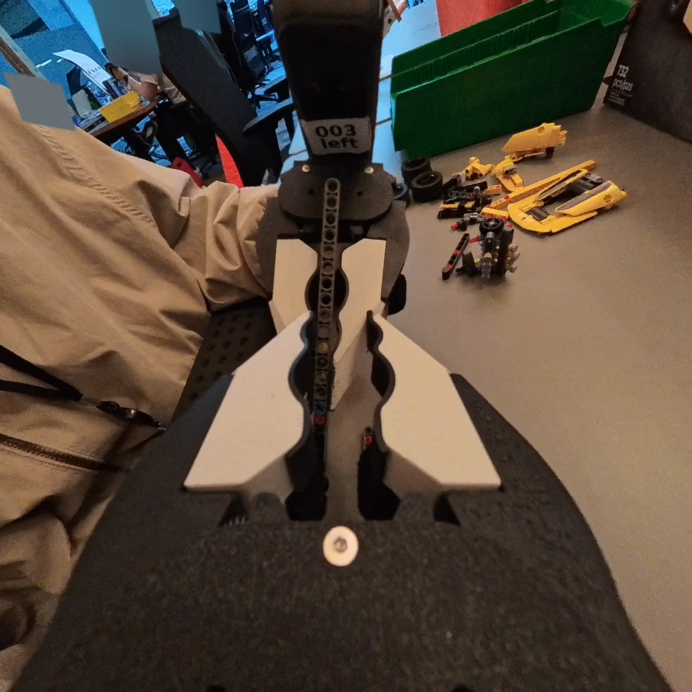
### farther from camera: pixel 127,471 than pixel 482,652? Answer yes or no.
Yes

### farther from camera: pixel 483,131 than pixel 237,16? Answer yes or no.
No

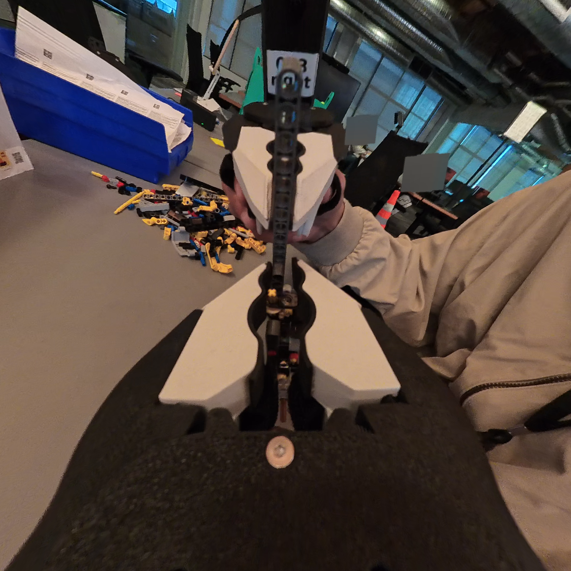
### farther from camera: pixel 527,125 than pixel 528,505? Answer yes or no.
Yes

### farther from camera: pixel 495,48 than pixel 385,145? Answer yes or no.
Yes

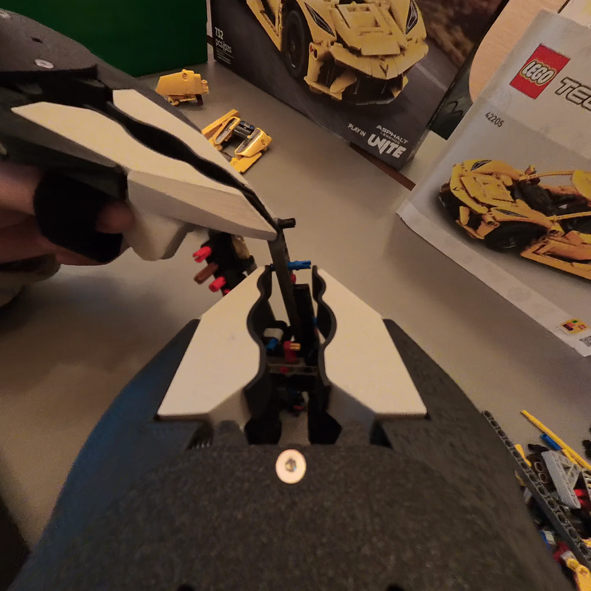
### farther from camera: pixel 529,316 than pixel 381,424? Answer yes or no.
Yes

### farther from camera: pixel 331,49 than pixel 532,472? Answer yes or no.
Yes

